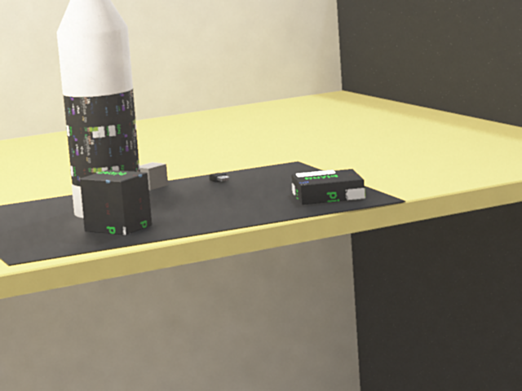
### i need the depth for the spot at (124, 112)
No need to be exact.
~2.1 m.

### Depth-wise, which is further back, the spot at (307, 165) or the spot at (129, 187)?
The spot at (307, 165).

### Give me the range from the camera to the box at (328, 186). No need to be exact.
~2.1 m.

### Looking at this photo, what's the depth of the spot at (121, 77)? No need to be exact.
~2.1 m.

